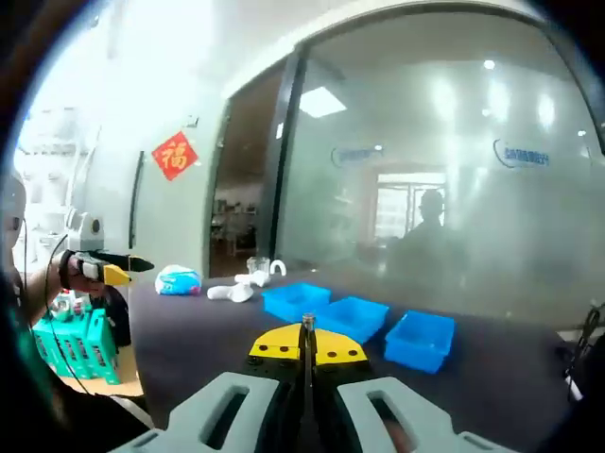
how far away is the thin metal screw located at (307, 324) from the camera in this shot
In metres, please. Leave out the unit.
0.110

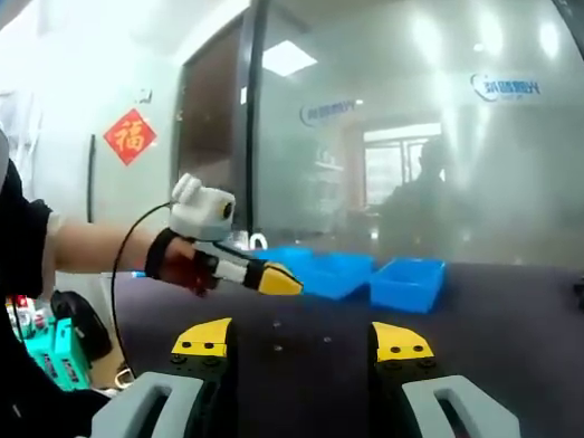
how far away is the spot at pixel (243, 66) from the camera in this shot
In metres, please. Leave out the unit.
1.020

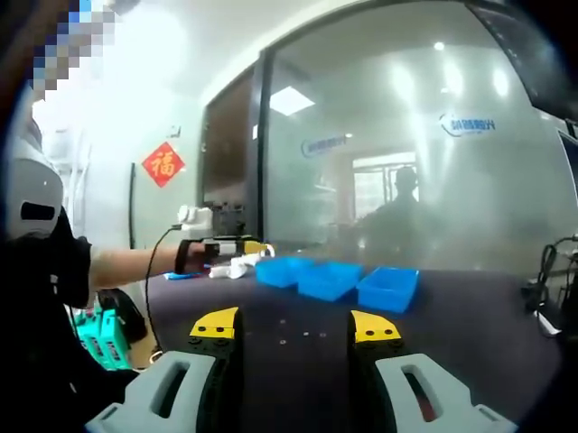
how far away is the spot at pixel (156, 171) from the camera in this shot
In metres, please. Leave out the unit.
1.346

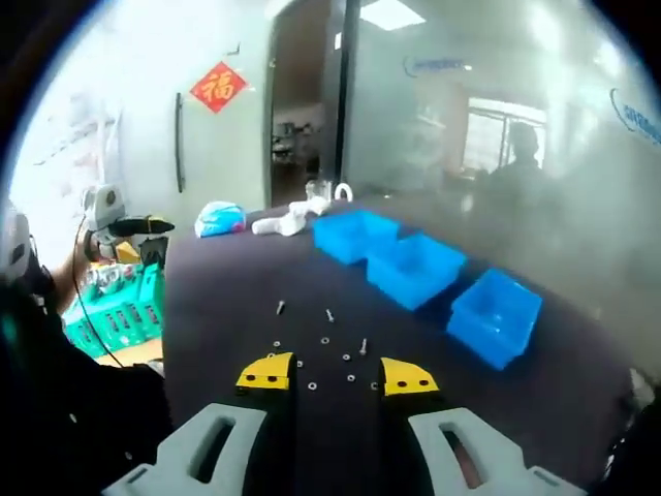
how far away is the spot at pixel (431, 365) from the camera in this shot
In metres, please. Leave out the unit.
0.228

